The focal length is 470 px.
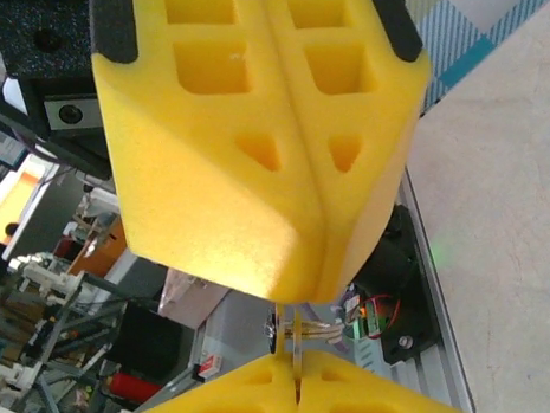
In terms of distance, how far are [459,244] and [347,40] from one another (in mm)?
458

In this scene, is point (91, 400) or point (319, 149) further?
point (91, 400)

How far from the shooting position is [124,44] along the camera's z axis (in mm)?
64

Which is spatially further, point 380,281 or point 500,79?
point 500,79

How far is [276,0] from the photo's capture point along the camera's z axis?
0.073m

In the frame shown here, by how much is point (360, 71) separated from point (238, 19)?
0.068 feet

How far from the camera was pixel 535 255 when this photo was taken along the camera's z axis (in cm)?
40.2

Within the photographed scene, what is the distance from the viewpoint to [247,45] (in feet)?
0.220

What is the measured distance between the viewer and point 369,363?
1.685 ft

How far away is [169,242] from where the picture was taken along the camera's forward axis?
7.3cm

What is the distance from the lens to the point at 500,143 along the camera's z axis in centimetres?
50.3

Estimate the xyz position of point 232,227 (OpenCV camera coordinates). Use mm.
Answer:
(-6, 3, 62)

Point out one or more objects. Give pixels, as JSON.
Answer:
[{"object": "key", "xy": [296, 333]}]

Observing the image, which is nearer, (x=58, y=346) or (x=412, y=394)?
(x=412, y=394)

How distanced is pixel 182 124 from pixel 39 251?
115.7 centimetres

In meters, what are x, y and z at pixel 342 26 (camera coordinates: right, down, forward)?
(0.012, -0.031, 0.079)

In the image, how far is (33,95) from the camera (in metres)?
0.121

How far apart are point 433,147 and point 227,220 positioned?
59.3cm
